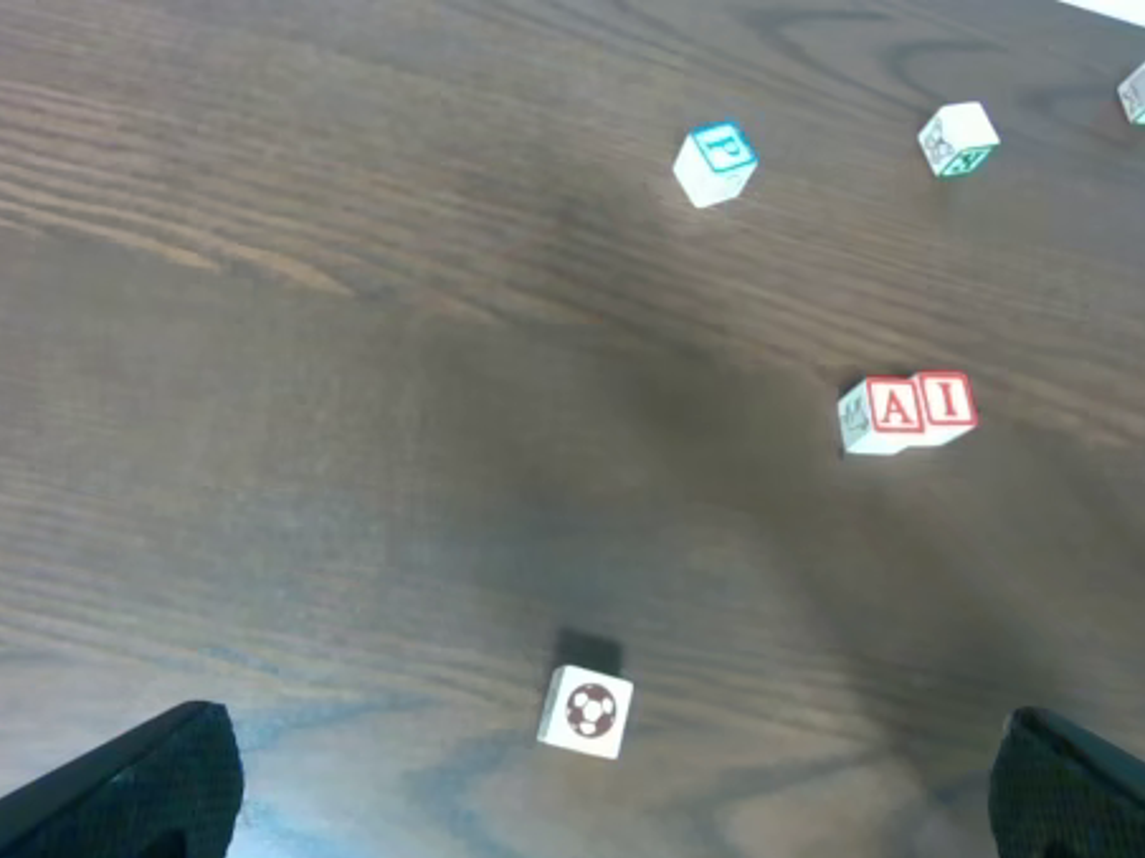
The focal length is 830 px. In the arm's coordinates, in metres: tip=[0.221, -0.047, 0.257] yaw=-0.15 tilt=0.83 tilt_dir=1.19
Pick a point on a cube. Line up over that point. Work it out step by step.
Cube: pixel (718, 160)
Spot straight below the gripper: (450, 752)
Error right in the image ~ 0.116 m
Error up in the image ~ 0.295 m
Image right, in the arm's axes = (cos(yaw), sin(yaw)) = (cos(-0.15), sin(-0.15)) = (0.989, -0.149)
Image up, in the arm's axes = (-sin(yaw), cos(yaw)) = (0.149, 0.989)
Move = error right * image right + error up * image up = 0.116 * (0.989, -0.149) + 0.295 * (0.149, 0.989) = (0.159, 0.274) m
Target = tip + move = (0.221, -0.047) + (0.159, 0.274) = (0.380, 0.227) m
Length of the move = sqrt(0.159**2 + 0.274**2) = 0.317 m
Lined up already (within 0.02 m)? 0.317 >= 0.02, so no
